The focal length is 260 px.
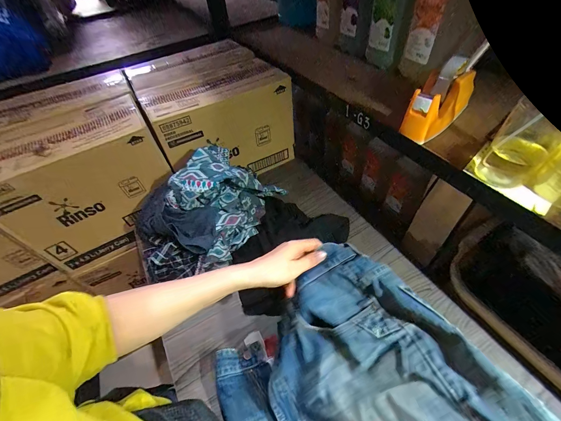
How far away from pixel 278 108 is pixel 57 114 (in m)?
0.59

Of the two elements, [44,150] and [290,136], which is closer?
[44,150]

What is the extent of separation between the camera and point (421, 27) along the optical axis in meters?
0.59

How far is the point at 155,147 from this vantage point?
2.173 ft

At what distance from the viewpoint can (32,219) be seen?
62.6cm

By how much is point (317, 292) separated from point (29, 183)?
0.65m

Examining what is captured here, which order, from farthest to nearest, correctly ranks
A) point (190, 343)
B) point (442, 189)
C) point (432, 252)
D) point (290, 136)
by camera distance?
point (290, 136)
point (432, 252)
point (442, 189)
point (190, 343)

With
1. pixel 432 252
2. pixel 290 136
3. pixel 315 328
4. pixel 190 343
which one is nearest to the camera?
pixel 315 328

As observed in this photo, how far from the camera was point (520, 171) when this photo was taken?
16.39 inches

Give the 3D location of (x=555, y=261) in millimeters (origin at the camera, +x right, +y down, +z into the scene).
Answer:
(505, 93, 484)

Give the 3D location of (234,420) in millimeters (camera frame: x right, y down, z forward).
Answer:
(-78, 351, 441)

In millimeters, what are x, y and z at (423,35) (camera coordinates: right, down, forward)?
(322, -395, 595)

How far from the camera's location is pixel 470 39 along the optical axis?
55.6 centimetres

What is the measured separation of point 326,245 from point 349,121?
628mm

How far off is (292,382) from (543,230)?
1.749 feet

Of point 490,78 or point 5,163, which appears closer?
point 5,163

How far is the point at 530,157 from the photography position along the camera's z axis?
0.40 meters

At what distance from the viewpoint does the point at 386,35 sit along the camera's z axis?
0.67 meters

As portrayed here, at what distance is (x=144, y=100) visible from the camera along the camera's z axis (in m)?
0.70

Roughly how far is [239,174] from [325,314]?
402 millimetres

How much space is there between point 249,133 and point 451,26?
0.53m

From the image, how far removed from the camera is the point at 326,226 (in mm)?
707

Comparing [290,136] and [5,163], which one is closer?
[5,163]
